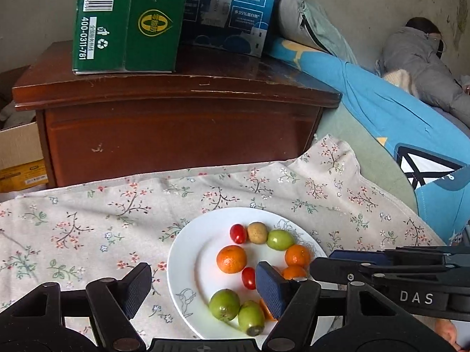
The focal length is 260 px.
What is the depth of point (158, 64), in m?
0.259
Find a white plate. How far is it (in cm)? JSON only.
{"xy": [195, 278], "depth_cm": 27.5}
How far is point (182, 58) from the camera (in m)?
0.356
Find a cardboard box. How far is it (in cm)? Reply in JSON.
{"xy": [130, 8], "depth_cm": 20.4}
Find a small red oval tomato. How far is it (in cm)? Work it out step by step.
Pixel: (246, 271)
Edge pixels: (248, 266), (249, 289)
Size in the image = √((249 − 248)² + (289 − 266)²) = 23 px
Real size ≈ 2.5 cm
Depth = focal length × real size ÷ size in the image = 260 × 2.5 ÷ 23 = 28.3 cm
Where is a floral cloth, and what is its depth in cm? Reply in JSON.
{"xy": [73, 236], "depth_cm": 29.2}
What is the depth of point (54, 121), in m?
0.262
